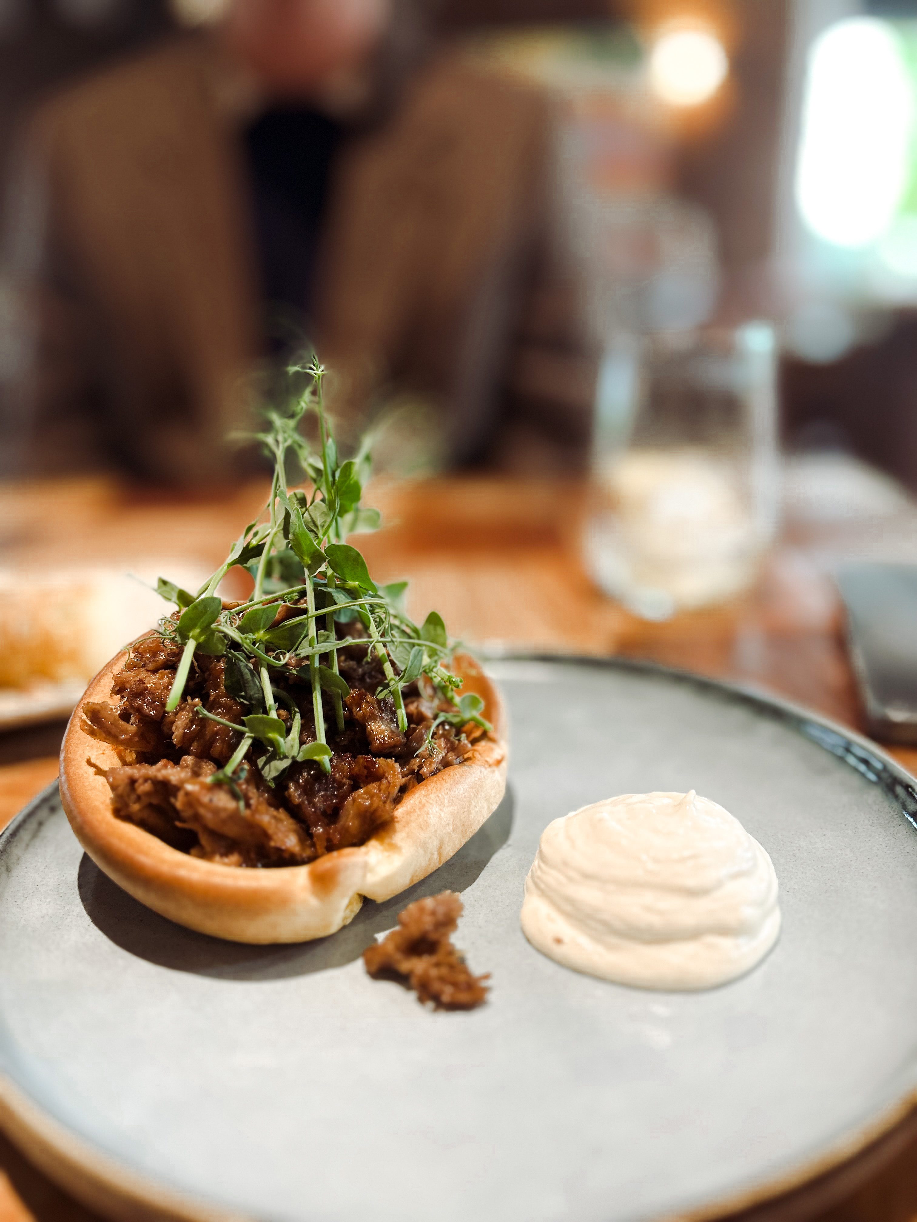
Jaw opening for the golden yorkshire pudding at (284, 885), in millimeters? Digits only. 85
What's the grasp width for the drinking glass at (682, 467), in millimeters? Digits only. 71
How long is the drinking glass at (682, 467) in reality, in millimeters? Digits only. 113
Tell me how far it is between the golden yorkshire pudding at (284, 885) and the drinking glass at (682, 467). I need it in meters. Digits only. 0.282
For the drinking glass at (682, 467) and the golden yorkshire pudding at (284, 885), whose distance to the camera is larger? drinking glass
